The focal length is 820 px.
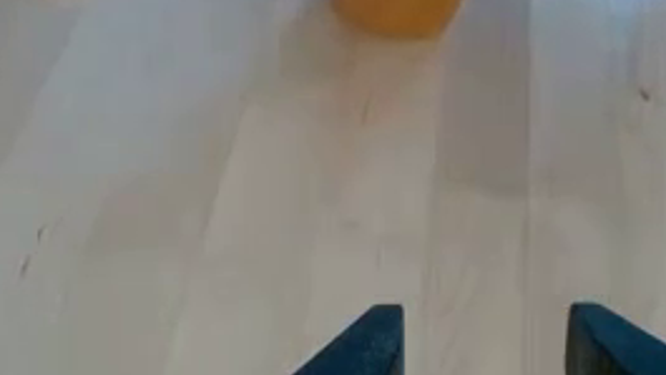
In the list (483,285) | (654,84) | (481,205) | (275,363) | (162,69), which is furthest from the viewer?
(654,84)

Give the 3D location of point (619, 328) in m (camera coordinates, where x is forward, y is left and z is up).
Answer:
(0.094, -0.034, -0.017)

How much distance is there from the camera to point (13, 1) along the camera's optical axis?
43.3 cm

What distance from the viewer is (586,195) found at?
0.394 m

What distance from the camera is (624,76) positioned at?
1.466ft

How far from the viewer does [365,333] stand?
9.4cm

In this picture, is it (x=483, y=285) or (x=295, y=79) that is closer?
(x=483, y=285)

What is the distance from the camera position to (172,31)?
43.2 centimetres

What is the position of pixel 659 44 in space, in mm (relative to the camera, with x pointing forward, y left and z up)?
(467, -194, 85)

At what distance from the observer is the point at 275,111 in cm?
40.5

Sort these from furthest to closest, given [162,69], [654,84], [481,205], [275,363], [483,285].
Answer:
1. [654,84]
2. [162,69]
3. [481,205]
4. [483,285]
5. [275,363]

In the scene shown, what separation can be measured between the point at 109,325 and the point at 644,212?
253mm

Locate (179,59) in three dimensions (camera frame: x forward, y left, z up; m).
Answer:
(0.420, 0.076, 0.065)

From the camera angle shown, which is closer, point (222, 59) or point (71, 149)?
point (71, 149)

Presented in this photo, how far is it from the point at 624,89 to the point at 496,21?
0.082 m

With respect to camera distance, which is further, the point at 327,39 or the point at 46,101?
the point at 327,39

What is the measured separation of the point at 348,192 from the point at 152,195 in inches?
3.46

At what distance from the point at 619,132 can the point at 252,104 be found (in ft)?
0.630

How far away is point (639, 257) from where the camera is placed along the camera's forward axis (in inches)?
14.72

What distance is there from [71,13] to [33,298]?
6.52 inches

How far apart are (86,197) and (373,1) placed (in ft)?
0.575

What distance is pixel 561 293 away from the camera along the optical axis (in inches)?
14.11

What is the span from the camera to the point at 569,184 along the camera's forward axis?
1.300 ft
